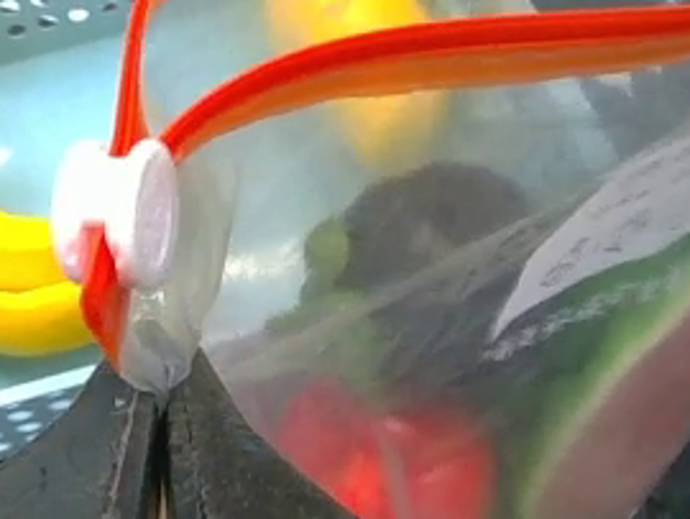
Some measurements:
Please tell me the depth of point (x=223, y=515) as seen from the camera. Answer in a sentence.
From where the picture was taken, point (x=223, y=515) is about 83 mm away.
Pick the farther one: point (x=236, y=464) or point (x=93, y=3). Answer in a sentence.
Ranking point (x=236, y=464) and point (x=93, y=3) by depth, the farther comes out as point (x=93, y=3).
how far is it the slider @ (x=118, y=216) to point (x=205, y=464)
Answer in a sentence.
The real-world distance between the slider @ (x=118, y=216) and point (x=205, y=464) is approximately 28 mm.
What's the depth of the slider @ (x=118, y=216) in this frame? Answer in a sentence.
From where the picture was taken, the slider @ (x=118, y=216) is about 105 mm away.
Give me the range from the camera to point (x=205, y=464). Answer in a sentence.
The distance between the camera and point (x=205, y=464) comes out to 95 mm.
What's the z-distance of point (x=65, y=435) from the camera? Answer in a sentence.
The range from the camera to point (x=65, y=435) is 101 mm.
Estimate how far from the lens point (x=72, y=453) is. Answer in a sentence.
From the lens, point (x=72, y=453) is about 96 mm away.
